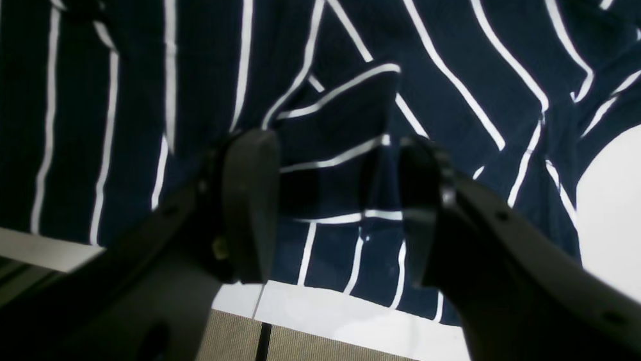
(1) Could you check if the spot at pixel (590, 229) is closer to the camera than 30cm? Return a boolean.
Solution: true
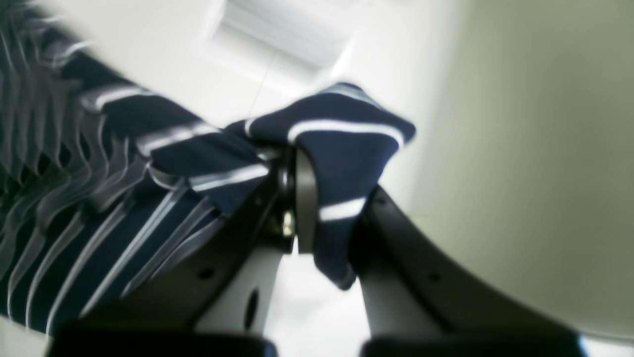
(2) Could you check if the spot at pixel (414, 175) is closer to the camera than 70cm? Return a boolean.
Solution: true
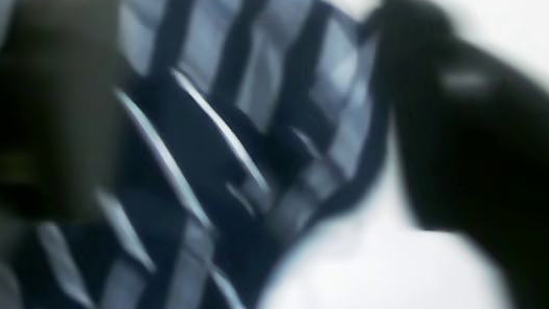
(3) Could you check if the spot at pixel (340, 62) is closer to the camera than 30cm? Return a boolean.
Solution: true
